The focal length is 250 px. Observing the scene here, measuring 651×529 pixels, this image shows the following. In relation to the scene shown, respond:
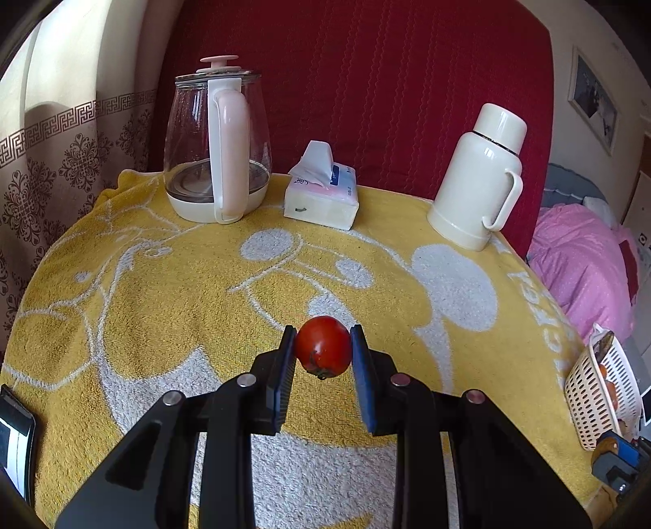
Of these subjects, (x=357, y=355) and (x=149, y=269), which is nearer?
(x=357, y=355)

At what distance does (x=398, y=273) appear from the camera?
277mm

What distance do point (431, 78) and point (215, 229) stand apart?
0.92 metres

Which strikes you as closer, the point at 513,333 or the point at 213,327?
the point at 213,327

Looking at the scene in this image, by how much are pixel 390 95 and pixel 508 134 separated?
587 millimetres

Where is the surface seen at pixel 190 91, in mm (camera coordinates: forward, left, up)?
(194, 145, 193)

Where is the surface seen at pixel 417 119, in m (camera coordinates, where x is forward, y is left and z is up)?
(0.737, -0.339, 0.533)

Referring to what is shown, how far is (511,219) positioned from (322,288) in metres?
1.14

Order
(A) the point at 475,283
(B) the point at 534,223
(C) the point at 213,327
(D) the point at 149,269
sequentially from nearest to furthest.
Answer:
(C) the point at 213,327, (D) the point at 149,269, (A) the point at 475,283, (B) the point at 534,223

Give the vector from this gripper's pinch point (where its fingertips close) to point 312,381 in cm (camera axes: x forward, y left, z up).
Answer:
(3.9, 0.7, -4.8)

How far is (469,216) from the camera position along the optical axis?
0.34 m

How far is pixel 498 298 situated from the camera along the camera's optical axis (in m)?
0.28

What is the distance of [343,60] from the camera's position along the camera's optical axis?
624 mm

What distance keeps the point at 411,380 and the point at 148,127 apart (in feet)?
3.33

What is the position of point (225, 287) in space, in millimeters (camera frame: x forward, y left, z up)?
(212, 87, -17)

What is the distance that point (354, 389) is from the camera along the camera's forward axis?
0.17 meters

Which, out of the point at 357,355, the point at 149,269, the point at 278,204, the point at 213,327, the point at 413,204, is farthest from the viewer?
the point at 413,204

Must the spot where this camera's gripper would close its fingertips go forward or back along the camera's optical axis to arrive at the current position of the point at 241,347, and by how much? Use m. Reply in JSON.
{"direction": "forward", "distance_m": 0.047}

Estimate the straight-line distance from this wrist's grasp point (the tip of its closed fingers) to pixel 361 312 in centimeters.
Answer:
10.1

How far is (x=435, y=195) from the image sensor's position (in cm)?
86.7

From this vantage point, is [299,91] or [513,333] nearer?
[513,333]

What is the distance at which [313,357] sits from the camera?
0.347ft

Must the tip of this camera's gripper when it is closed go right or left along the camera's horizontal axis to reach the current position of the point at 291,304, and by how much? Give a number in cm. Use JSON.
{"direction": "left", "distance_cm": 2.7}

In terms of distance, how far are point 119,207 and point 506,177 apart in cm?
55.7

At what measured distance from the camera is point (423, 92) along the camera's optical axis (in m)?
0.69

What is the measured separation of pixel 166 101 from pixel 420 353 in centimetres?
104.7

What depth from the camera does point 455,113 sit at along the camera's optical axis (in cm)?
72.1
